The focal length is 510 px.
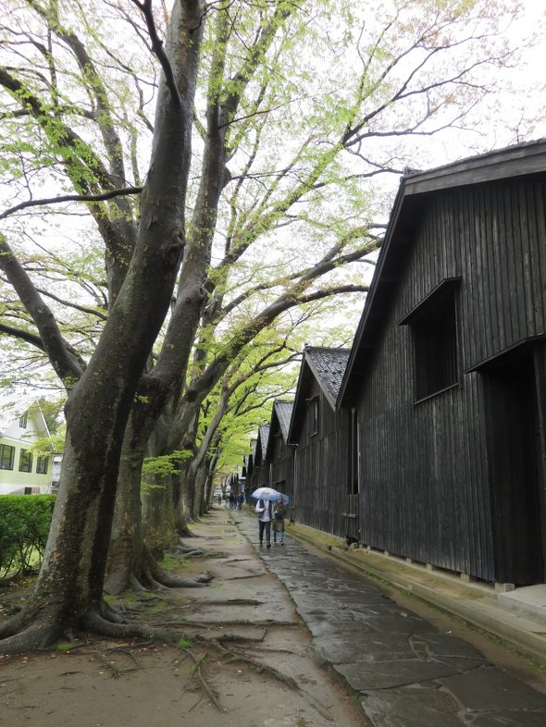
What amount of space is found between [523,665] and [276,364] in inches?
690

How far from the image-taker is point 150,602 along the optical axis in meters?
8.10

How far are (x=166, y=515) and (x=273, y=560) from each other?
3131mm

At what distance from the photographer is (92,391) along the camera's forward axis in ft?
20.1

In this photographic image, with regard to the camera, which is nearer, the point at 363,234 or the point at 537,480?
the point at 537,480

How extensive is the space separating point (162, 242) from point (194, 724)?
502 cm

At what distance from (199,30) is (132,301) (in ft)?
13.2

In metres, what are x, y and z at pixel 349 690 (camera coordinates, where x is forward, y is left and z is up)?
(4.54, -0.68, -2.93)

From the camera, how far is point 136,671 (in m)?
4.97

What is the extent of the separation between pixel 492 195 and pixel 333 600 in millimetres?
6925

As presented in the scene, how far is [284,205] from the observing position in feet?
42.3

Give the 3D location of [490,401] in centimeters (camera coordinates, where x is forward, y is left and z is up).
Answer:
(738, -316, -56)

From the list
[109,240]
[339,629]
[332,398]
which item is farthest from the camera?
[332,398]

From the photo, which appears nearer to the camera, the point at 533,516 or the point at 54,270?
the point at 533,516

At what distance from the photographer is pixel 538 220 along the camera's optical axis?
6649mm

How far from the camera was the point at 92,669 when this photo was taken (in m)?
4.99

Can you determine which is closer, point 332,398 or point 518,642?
point 518,642

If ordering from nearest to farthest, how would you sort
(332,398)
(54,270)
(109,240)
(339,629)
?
(339,629) < (109,240) < (54,270) < (332,398)

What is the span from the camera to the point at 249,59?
9.27 m

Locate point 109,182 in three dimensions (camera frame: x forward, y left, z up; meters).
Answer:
(8.98, 2.84, 3.14)

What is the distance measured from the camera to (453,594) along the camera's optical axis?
7454mm

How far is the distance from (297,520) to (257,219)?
52.2 ft

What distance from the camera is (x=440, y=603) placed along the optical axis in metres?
7.46
